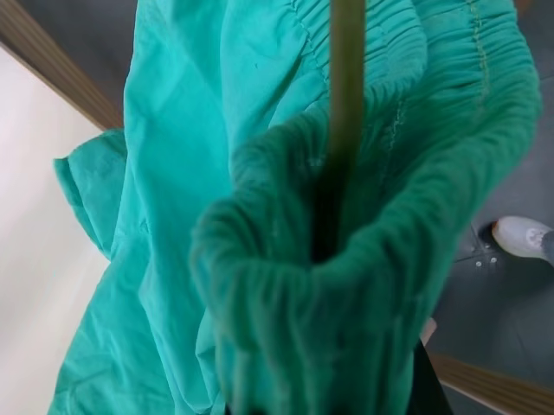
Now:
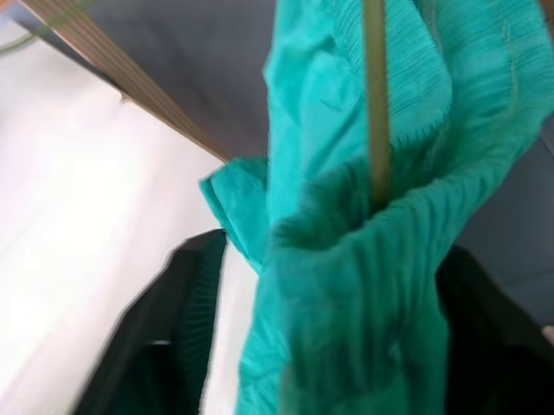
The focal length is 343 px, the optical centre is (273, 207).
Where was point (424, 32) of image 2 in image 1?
out of view
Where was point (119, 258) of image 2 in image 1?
out of view
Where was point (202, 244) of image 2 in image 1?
on the gripper
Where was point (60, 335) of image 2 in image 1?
out of view
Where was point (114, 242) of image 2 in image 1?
out of view
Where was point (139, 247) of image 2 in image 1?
out of view
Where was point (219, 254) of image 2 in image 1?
on the gripper
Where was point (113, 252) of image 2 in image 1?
out of view
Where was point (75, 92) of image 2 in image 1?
out of view
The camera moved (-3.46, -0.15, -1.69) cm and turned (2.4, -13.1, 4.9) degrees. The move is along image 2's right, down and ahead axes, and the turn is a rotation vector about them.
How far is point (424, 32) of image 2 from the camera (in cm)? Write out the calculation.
In image 1: out of view, so can't triangulate
Estimated depth ≈ 9.3 cm
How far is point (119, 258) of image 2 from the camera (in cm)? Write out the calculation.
In image 1: out of view, so can't triangulate
Estimated depth ≈ 33.8 cm
